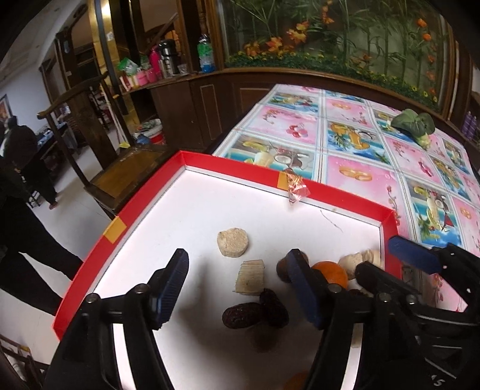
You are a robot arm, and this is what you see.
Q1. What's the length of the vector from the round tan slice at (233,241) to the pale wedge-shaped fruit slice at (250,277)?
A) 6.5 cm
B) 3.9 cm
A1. B)

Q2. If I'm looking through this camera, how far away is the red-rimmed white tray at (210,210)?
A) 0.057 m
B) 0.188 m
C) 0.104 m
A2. B)

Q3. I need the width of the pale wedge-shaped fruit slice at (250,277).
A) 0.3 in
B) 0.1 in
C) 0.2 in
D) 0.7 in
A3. D)

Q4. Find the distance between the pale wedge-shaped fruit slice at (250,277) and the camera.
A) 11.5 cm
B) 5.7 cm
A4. A)

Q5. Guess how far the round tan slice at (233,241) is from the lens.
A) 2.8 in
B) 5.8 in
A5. B)

